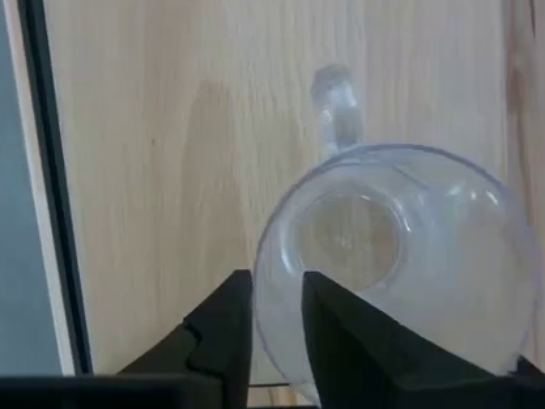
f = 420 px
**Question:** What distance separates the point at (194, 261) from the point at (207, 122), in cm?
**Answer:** They're about 6.4 cm apart.

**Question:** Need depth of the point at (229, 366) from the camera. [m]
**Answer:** About 0.060 m from the camera.

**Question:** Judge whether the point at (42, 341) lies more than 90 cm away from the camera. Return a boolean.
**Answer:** True

